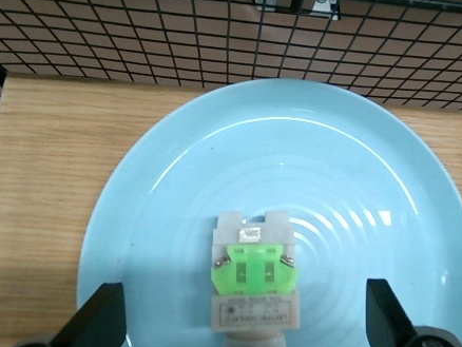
<question>How distant is the pale blue plate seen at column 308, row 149 from the gripper fingertips, in centimeters? Answer in a sentence.</question>
<answer>The distance from the fingertips to the pale blue plate is 8.3 cm.</answer>
